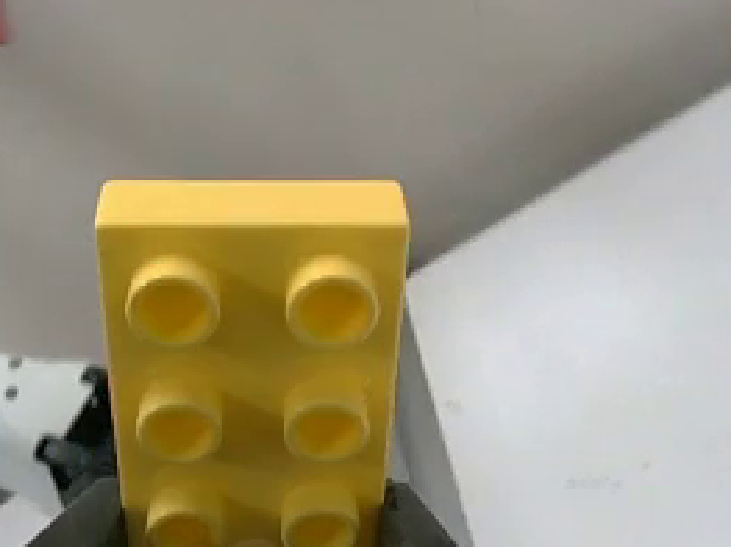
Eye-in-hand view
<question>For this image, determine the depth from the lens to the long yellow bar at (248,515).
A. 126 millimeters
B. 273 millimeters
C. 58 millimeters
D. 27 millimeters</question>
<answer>A. 126 millimeters</answer>
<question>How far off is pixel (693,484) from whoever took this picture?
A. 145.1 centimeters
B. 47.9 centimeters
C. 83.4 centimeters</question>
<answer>B. 47.9 centimeters</answer>
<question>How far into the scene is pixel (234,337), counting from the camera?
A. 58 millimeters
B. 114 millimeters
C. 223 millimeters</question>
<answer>B. 114 millimeters</answer>
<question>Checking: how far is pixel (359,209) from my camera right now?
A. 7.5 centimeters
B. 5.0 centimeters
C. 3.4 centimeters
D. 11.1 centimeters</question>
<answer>D. 11.1 centimeters</answer>
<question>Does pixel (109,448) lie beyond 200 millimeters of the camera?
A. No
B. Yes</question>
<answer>B. Yes</answer>
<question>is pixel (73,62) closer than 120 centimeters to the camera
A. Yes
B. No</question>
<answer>A. Yes</answer>
